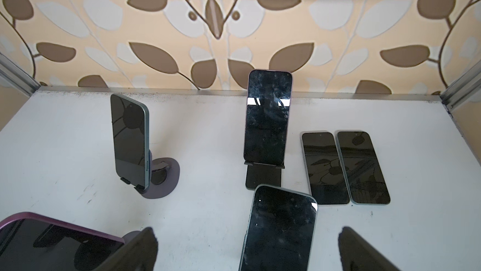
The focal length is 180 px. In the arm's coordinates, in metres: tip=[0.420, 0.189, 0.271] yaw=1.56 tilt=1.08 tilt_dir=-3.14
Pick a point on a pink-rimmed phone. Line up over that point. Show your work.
Pink-rimmed phone: at (268, 120)
Where the gripper would land: (250, 254)
Gap right in the picture ≈ 0.032 m
Gap up in the picture ≈ 0.174 m
Picture right, in the arm's axes = (cos(yaw), sin(yaw)) = (cos(1.56), sin(1.56)) = (0.011, 1.000)
Picture up, in the arm's axes = (-sin(yaw), cos(yaw)) = (-1.000, 0.011)
Move = gap right * picture right + gap up * picture up = 0.032 * (0.011, 1.000) + 0.174 * (-1.000, 0.011) = (-0.174, 0.034) m
Goal = tip + move = (0.420, 0.189) + (-0.174, 0.034) = (0.246, 0.223) m
Length of the move = sqrt((-0.174)^2 + 0.034^2) = 0.177 m
Lined up already (within 0.02 m)? 0.177 >= 0.02, so no
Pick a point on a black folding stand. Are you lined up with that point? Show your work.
Black folding stand: at (262, 175)
Where the gripper would land: (250, 254)
Gap right in the picture ≈ 0.026 m
Gap up in the picture ≈ 0.132 m
Picture right, in the arm's axes = (cos(yaw), sin(yaw)) = (cos(1.56), sin(1.56)) = (0.011, 1.000)
Picture up, in the arm's axes = (-sin(yaw), cos(yaw)) = (-1.000, 0.011)
Move = gap right * picture right + gap up * picture up = 0.026 * (0.011, 1.000) + 0.132 * (-1.000, 0.011) = (-0.132, 0.027) m
Goal = tip + move = (0.420, 0.189) + (-0.132, 0.027) = (0.288, 0.216) m
Length of the move = sqrt((-0.132)^2 + 0.027^2) = 0.135 m
Lined up (within 0.02 m)? 0.135 >= 0.02, so no
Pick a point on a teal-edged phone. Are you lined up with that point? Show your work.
Teal-edged phone: at (130, 140)
Where the gripper would land: (250, 254)
Gap right in the picture ≈ -0.188 m
Gap up in the picture ≈ 0.146 m
Picture right, in the arm's axes = (cos(yaw), sin(yaw)) = (cos(1.56), sin(1.56)) = (0.011, 1.000)
Picture up, in the arm's axes = (-sin(yaw), cos(yaw)) = (-1.000, 0.011)
Move = gap right * picture right + gap up * picture up = -0.188 * (0.011, 1.000) + 0.146 * (-1.000, 0.011) = (-0.148, -0.186) m
Goal = tip + move = (0.420, 0.189) + (-0.148, -0.186) = (0.272, 0.003) m
Length of the move = sqrt((-0.148)^2 + (-0.186)^2) = 0.238 m
Lined up (within 0.02 m)? 0.238 >= 0.02, so no
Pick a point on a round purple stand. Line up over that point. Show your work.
Round purple stand: at (166, 184)
Where the gripper would land: (250, 254)
Gap right in the picture ≈ -0.173 m
Gap up in the picture ≈ 0.121 m
Picture right, in the arm's axes = (cos(yaw), sin(yaw)) = (cos(1.56), sin(1.56)) = (0.011, 1.000)
Picture up, in the arm's axes = (-sin(yaw), cos(yaw)) = (-1.000, 0.011)
Move = gap right * picture right + gap up * picture up = -0.173 * (0.011, 1.000) + 0.121 * (-1.000, 0.011) = (-0.123, -0.172) m
Goal = tip + move = (0.420, 0.189) + (-0.123, -0.172) = (0.297, 0.017) m
Length of the move = sqrt((-0.123)^2 + (-0.172)^2) = 0.211 m
Lined up already (within 0.02 m)? 0.211 >= 0.02, so no
